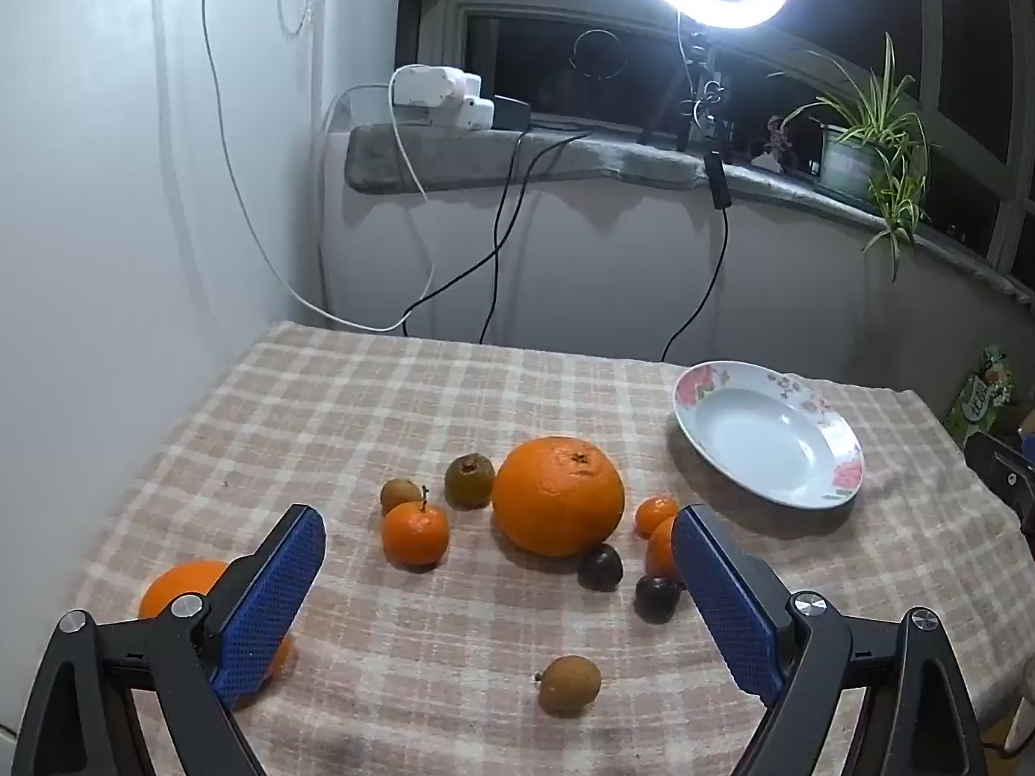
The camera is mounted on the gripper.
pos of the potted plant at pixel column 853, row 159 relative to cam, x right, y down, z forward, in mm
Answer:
(527, -330, 470)
